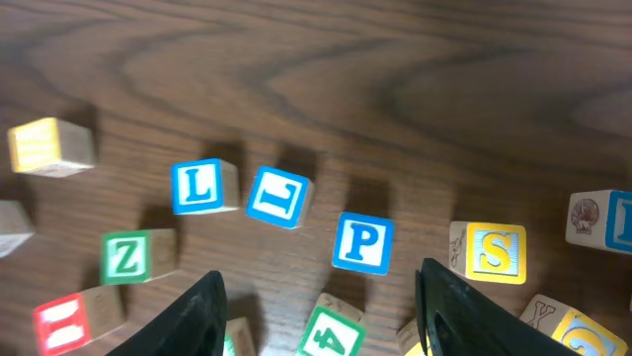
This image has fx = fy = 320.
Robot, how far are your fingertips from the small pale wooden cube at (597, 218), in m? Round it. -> Roughly 0.17m.
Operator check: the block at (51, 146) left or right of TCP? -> Left!
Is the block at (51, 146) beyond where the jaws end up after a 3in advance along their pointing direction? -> Yes
